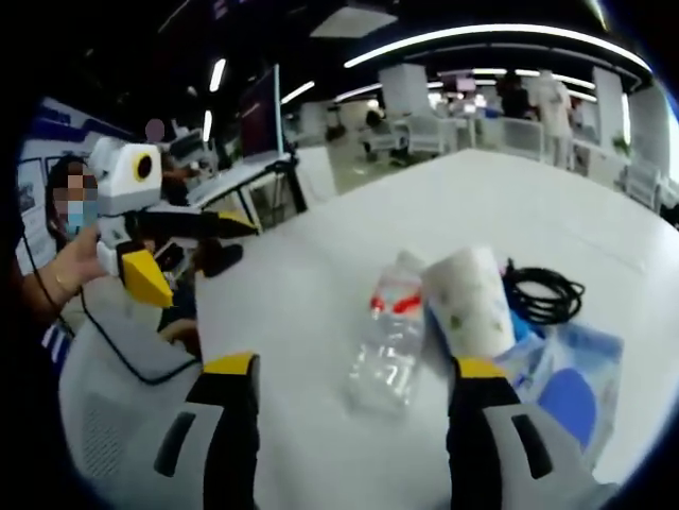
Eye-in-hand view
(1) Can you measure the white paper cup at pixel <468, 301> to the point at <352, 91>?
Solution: 5791 mm
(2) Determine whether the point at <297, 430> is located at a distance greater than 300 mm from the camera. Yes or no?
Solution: no
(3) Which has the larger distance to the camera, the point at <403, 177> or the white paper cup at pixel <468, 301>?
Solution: the point at <403, 177>
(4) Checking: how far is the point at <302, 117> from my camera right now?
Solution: 4665 mm
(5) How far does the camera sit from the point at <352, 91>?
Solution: 4299 mm
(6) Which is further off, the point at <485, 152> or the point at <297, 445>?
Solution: the point at <485, 152>
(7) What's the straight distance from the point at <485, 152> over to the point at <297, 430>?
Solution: 1140 mm
